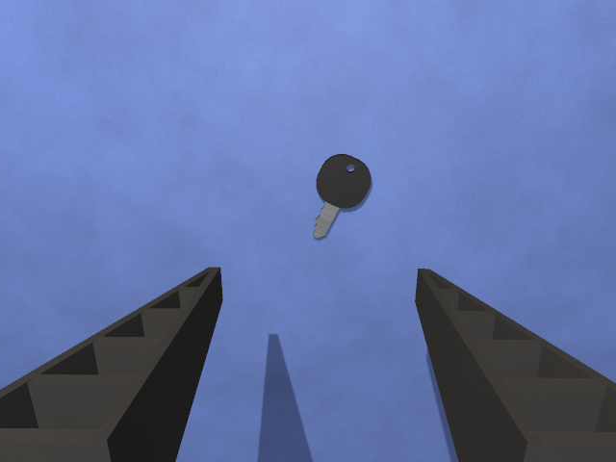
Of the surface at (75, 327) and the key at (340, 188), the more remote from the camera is the surface at (75, 327).
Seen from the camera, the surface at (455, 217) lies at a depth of 0.22 m.
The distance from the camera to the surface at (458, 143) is 0.21 m.
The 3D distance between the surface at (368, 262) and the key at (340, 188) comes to 0.04 m.
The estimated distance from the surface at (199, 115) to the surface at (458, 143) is 0.11 m.
